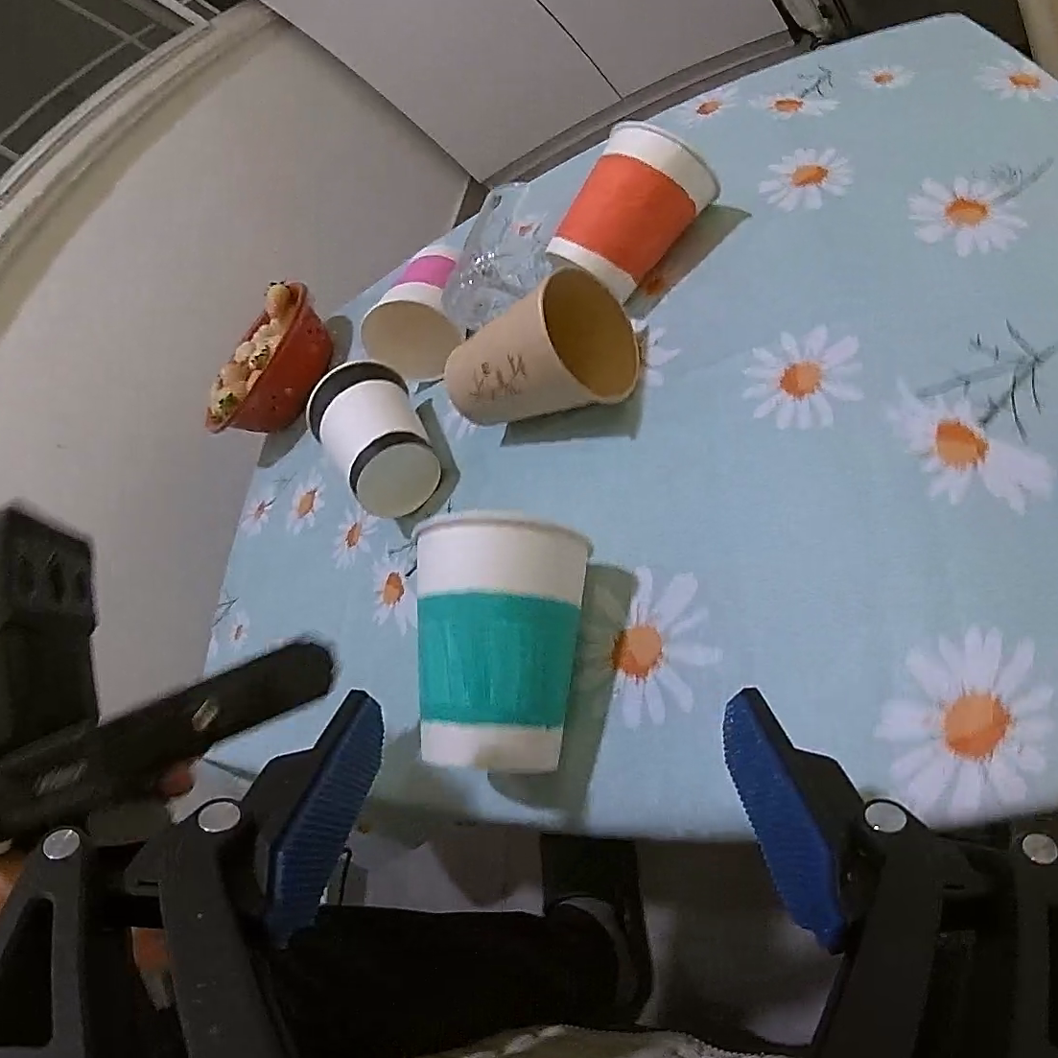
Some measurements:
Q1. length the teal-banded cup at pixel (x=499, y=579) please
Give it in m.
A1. 0.092m

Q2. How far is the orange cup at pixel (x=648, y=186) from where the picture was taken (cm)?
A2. 26.2cm

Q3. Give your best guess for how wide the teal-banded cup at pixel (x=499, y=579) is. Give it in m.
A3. 0.060m

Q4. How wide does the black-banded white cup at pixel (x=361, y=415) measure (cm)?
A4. 5.6cm

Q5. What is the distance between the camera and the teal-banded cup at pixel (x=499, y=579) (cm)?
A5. 21.1cm

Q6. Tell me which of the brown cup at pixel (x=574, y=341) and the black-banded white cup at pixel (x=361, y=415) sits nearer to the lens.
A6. the brown cup

